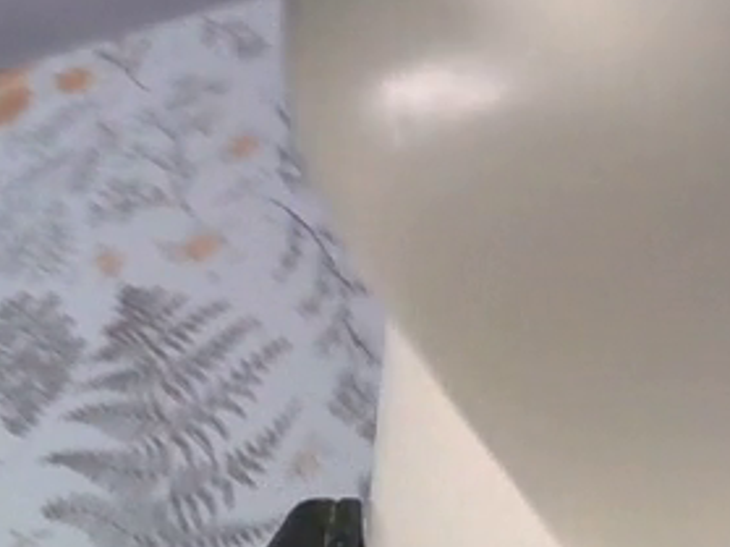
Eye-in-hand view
Q: At what distance from the camera does the surface at (134, 48) appear?
A: 0.597 m
Q: At what distance from the camera does the surface at (249, 540) appear?
A: 0.385 m
Q: At what distance from the camera does the surface at (257, 255) appear?
A: 0.467 m
Q: At what distance from the camera does the surface at (375, 349) appear?
A: 0.417 m
Q: At what distance from the camera does the surface at (19, 124) appear?
A: 0.586 m
